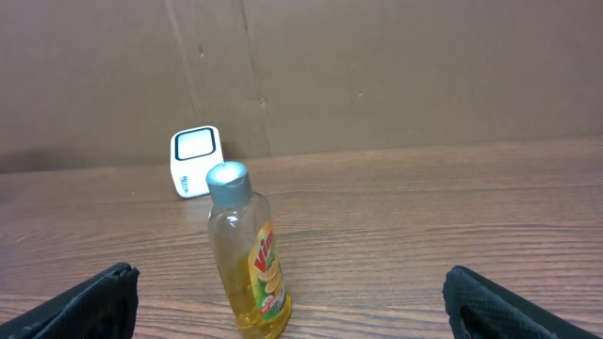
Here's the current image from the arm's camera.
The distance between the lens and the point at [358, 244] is 37.0 centimeters.
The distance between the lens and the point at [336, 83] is 57.0 centimeters.
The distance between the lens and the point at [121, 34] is 59.6 centimeters.
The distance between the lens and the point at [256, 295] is 24.9 centimeters.
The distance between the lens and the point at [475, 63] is 51.7 centimeters.
